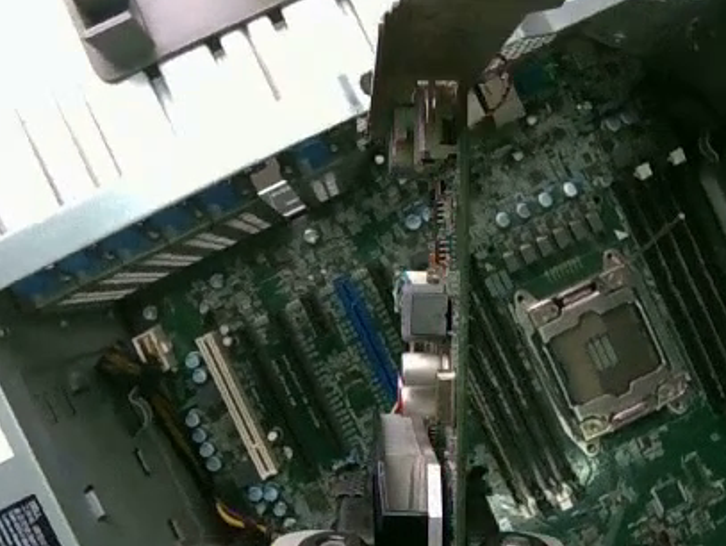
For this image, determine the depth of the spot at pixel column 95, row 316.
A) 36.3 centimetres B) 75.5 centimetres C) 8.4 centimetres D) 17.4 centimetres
A

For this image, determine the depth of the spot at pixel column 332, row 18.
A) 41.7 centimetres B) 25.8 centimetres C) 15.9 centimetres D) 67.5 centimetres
A

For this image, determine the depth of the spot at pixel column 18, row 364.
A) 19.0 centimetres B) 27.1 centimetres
B

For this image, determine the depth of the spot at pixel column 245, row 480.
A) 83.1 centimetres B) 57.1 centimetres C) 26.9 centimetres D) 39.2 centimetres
D

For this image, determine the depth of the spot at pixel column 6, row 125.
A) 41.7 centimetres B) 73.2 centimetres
A

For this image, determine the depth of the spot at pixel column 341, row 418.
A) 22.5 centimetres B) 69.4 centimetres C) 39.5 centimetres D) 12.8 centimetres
C

